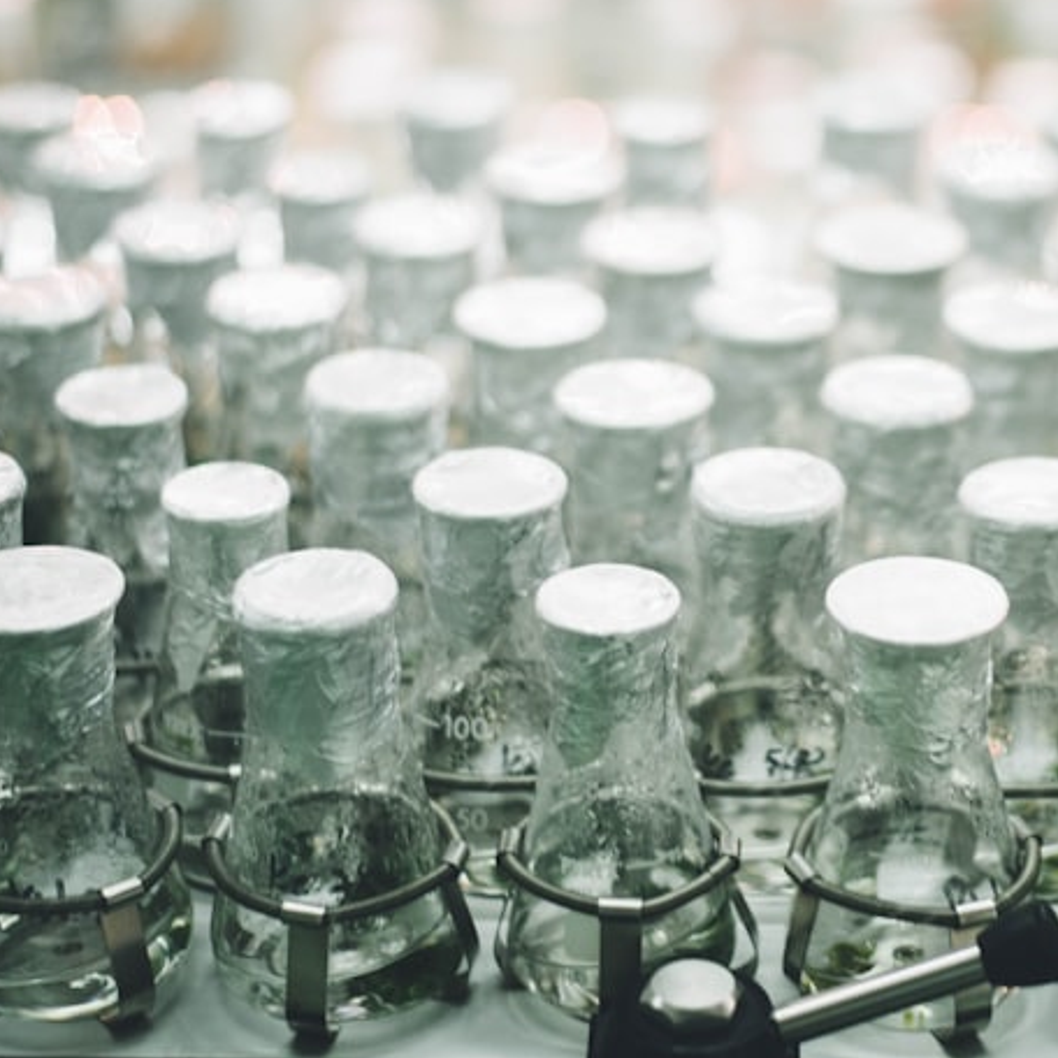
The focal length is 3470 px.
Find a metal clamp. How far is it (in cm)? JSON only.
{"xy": [328, 917], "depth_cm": 84.2}
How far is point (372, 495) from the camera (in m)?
0.962
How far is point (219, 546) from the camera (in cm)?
90.7
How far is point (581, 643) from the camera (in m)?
0.839
